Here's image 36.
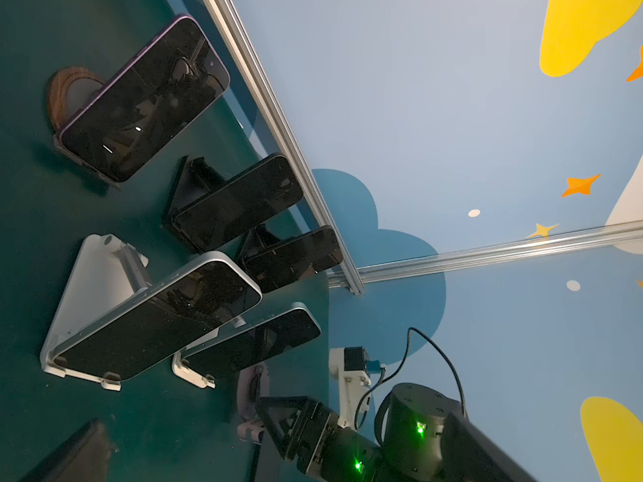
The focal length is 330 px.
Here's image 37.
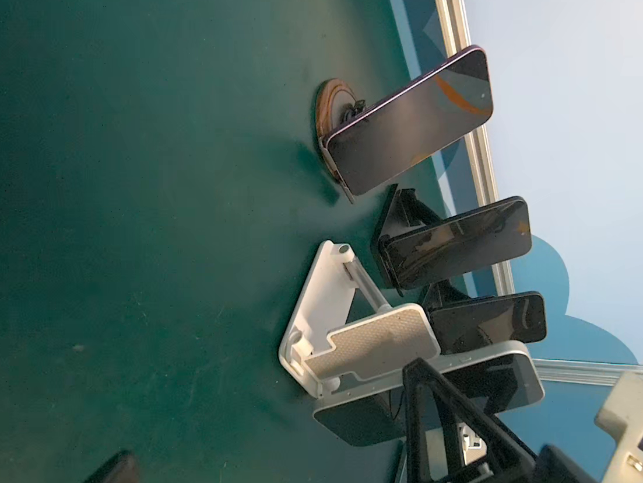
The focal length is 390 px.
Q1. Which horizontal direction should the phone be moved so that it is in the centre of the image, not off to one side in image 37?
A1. left

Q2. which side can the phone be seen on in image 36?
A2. left

